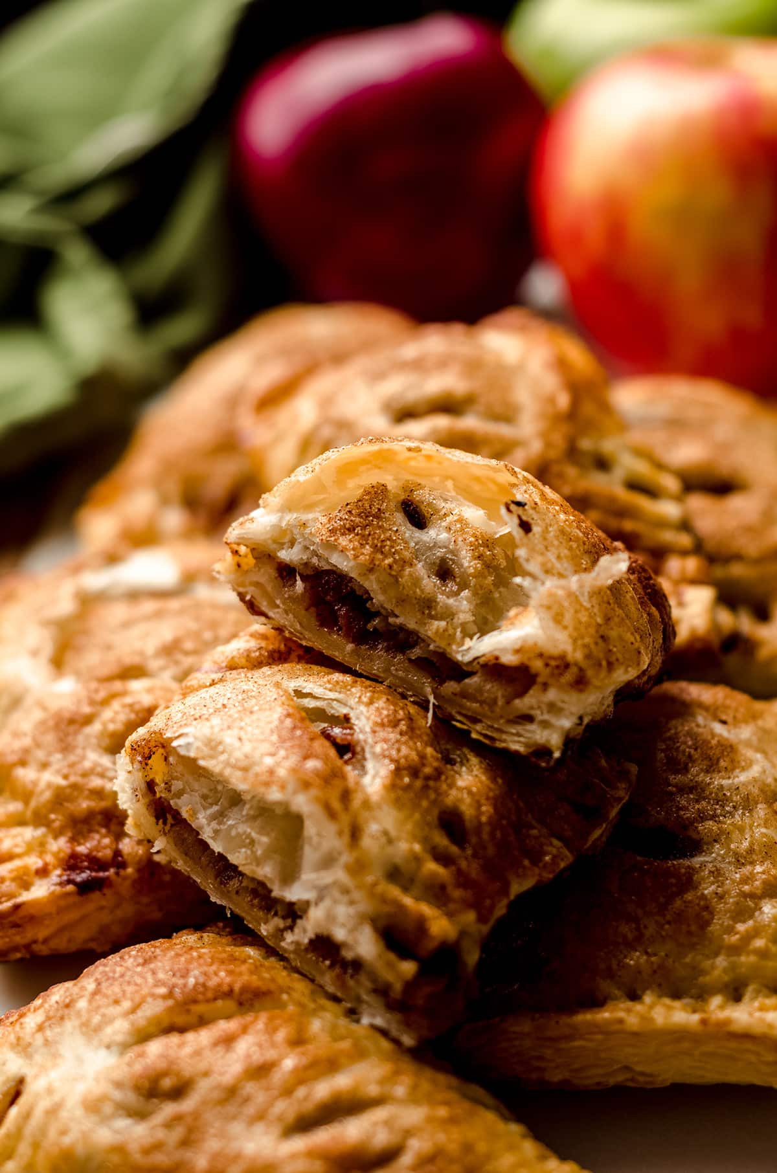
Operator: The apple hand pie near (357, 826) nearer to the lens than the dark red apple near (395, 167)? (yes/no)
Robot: yes
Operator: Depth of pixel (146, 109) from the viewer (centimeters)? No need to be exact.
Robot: about 43 centimetres
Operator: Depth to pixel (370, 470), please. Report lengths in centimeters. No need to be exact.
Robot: about 26 centimetres
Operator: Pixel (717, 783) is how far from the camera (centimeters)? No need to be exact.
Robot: about 27 centimetres
